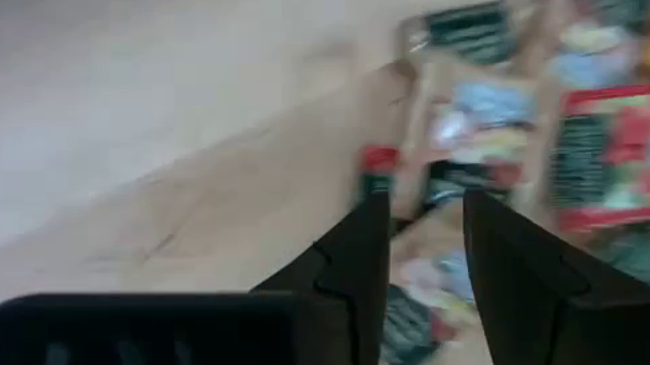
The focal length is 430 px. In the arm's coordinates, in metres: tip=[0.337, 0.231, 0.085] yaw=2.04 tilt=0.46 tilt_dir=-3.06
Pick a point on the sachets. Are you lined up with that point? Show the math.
Sachets: pixel (615, 146)
Going straight down, the gripper lands at: (378, 193)
Gap right in the image ~ 0.114 m
Gap up in the image ~ 0.022 m
Image right, in the arm's axes = (cos(yaw), sin(yaw)) = (cos(2.04), sin(2.04)) = (-0.452, 0.892)
Image up, in the arm's axes = (-sin(yaw), cos(yaw)) = (-0.892, -0.452)
Move = gap right * image right + gap up * image up = 0.114 * (-0.452, 0.892) + 0.022 * (-0.892, -0.452) = (-0.071, 0.092) m
New position = tip + move = (0.337, 0.231) + (-0.071, 0.092) = (0.266, 0.323) m
Distance to move = sqrt((-0.071)**2 + 0.092**2) = 0.116 m
Lined up (within 0.02 m)? 0.116 >= 0.02, so no
